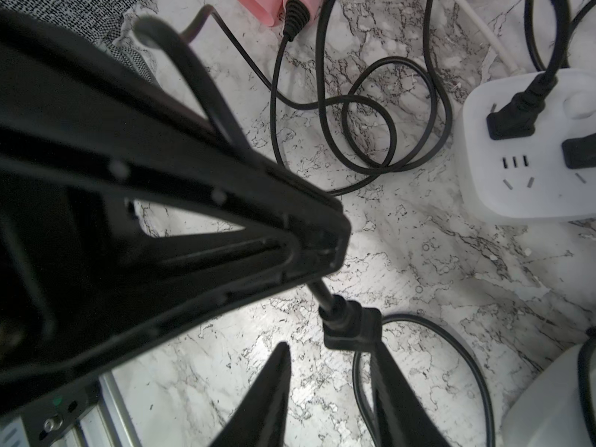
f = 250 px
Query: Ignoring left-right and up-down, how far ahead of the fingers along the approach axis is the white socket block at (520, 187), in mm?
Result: about 95 millimeters
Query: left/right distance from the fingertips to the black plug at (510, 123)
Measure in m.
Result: right 0.115 meters
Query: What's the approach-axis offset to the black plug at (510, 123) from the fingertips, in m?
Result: about 0.108 meters
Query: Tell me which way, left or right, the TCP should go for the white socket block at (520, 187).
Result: right
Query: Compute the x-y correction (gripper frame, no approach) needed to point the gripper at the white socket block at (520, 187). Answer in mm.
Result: right 124 millimeters / up 30 millimeters
